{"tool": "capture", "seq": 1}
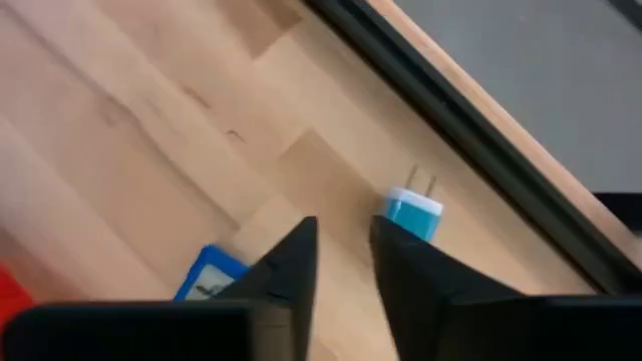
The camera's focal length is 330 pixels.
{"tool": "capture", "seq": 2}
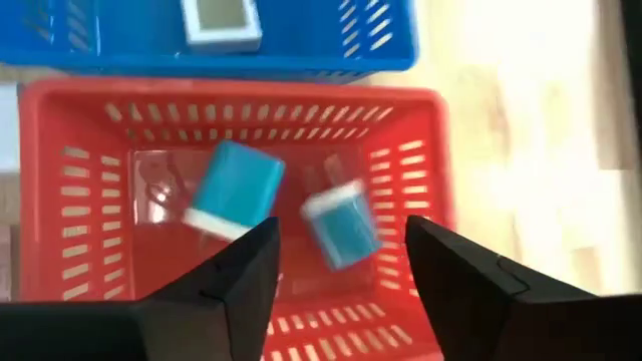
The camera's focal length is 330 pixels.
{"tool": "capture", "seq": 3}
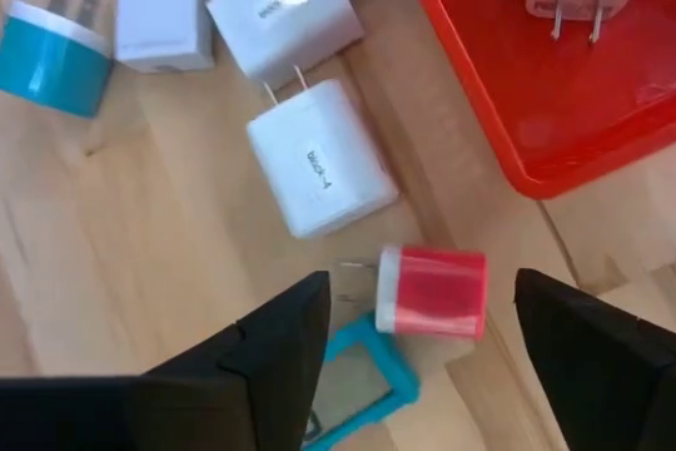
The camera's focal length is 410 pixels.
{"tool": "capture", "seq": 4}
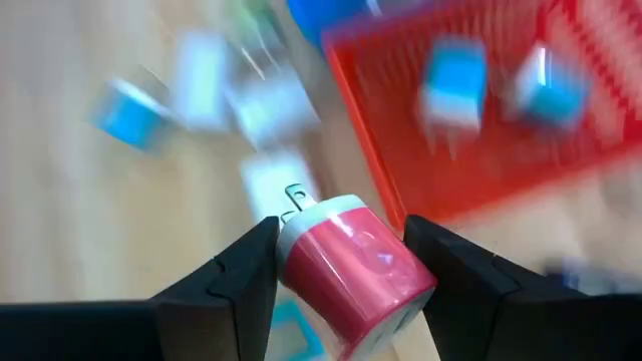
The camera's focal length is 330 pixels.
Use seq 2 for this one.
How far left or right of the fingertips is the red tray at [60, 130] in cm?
9.9 cm left

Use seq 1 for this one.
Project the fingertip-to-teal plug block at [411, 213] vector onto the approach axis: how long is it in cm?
6.2 cm

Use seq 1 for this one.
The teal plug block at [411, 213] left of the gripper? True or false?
false

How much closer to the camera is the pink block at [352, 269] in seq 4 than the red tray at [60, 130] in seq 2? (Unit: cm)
3.1 cm

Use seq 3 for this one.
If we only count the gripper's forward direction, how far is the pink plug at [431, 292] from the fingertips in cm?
2.1 cm

